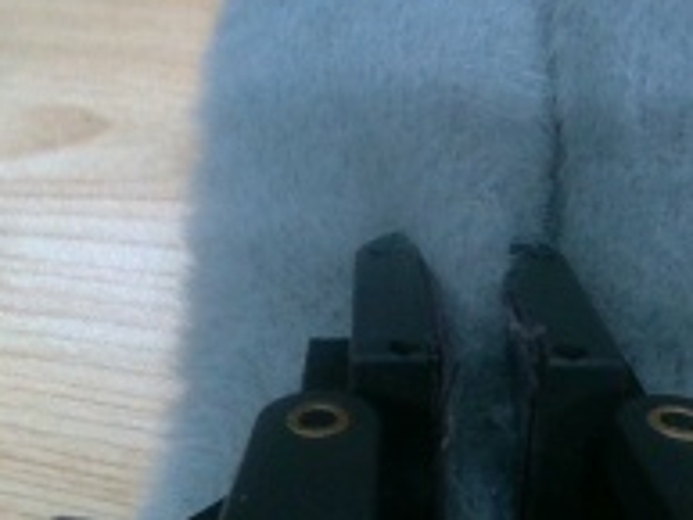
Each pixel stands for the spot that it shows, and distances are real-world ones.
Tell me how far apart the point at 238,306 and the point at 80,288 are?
47mm

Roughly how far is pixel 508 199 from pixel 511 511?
40 millimetres

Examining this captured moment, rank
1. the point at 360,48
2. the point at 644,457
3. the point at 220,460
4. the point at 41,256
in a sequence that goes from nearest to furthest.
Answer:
1. the point at 644,457
2. the point at 220,460
3. the point at 360,48
4. the point at 41,256

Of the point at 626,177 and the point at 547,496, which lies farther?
the point at 626,177

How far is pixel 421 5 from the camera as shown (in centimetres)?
12.3

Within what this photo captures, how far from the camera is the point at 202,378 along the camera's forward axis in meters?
0.107

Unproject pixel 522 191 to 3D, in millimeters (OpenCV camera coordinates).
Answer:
(24, -9, 104)

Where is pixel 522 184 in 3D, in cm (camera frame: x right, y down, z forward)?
(2.4, -1.0, 10.4)

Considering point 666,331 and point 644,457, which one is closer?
point 644,457

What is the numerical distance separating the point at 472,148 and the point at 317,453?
0.182 feet

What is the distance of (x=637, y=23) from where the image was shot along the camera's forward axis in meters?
0.112

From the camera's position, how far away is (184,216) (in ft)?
0.474

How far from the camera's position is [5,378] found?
0.438ft

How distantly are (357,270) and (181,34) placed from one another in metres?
0.093

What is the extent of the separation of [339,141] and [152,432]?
0.056m

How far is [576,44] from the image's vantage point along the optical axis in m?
0.115

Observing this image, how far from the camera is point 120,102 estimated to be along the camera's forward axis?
15.8 centimetres

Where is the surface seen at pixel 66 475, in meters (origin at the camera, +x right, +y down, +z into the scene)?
(-0.044, 0.034, 0.125)

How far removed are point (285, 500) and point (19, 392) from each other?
87 mm

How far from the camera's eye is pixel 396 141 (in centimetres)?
11.0

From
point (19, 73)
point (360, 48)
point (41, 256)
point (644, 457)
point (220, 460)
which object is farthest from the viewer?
point (19, 73)

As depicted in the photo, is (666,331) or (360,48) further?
(360,48)

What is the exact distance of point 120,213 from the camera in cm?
14.6
